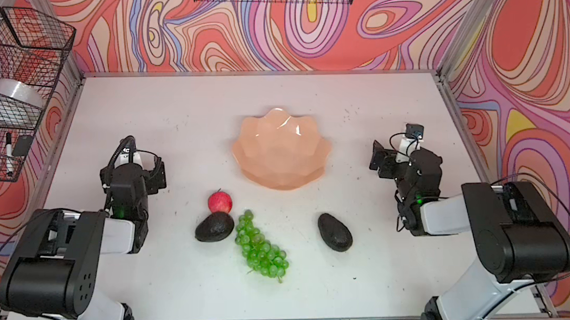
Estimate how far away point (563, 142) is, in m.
0.809
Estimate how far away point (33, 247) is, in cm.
47.8
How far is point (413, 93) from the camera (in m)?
1.209
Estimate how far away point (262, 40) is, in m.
1.193
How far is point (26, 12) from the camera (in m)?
0.838
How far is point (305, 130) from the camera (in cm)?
105.8
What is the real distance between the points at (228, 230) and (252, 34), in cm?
59.2
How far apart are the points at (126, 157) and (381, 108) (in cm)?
75.0
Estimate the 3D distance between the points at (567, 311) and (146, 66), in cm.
123.2
